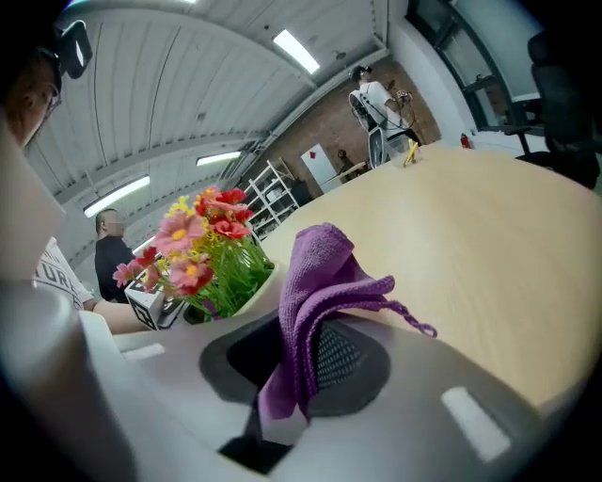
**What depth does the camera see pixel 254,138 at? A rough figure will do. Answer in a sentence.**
It's roughly 3.4 m from the lens.

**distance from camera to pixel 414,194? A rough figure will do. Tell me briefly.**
Close to 0.3 m.

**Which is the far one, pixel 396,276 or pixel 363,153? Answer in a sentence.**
Pixel 363,153 is farther.

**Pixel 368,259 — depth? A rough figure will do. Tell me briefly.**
0.2 m from the camera.

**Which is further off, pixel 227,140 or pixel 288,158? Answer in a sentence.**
Pixel 288,158 is further.

